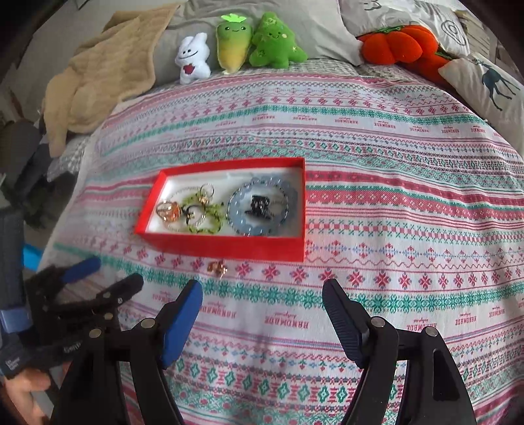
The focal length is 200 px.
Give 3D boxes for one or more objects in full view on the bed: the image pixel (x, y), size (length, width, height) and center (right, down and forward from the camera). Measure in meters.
red box: [275, 248], [0.181, 0.100, 0.049], [-0.045, -0.002, 0.218] m

